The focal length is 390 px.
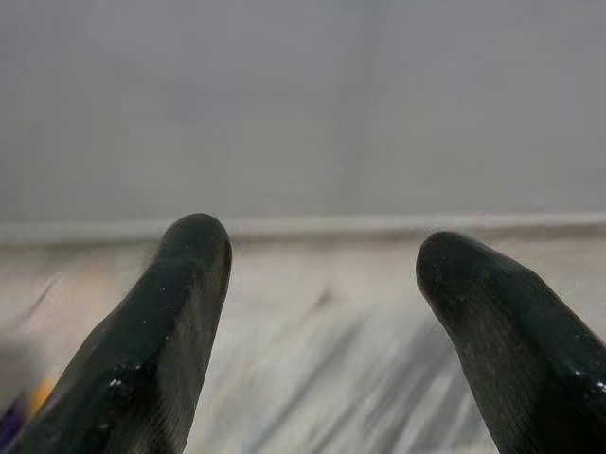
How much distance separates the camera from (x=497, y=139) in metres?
0.810

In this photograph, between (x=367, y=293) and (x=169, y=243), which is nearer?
(x=169, y=243)

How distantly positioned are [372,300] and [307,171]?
1.091ft

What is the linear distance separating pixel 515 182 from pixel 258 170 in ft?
1.949

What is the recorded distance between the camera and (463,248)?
0.090 meters

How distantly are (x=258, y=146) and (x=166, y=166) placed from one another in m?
0.195

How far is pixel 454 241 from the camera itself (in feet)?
0.309

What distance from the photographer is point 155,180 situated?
0.807 m

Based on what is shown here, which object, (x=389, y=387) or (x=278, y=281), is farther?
(x=278, y=281)

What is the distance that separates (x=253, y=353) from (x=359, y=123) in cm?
51.9

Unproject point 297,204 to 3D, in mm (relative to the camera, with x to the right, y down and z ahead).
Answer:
(-19, -52, 886)

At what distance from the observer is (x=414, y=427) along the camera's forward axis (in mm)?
726

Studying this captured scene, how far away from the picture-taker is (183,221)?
0.096 meters

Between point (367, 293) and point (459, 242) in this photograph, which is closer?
point (459, 242)

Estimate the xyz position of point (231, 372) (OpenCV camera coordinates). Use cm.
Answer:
(-15.1, 29.2, 77.7)

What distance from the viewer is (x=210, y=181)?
32.30 inches

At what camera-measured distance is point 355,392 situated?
0.764 meters

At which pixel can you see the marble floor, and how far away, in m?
(312,359), 0.803 m
